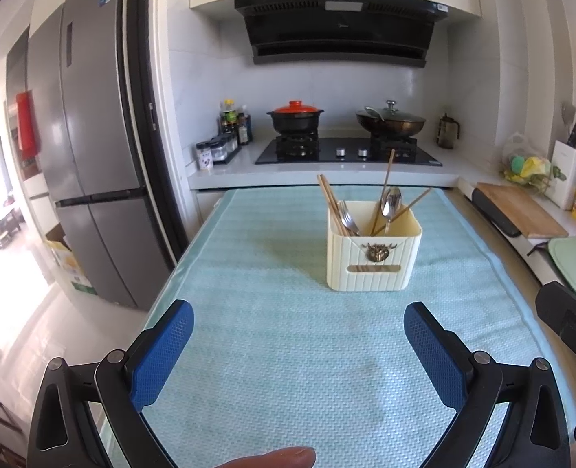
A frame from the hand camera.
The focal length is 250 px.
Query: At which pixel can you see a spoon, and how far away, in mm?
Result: 391,202, 453 millimeters
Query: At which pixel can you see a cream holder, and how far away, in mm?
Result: 374,247, 381 millimeters
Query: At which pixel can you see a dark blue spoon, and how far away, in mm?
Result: Can't see any dark blue spoon
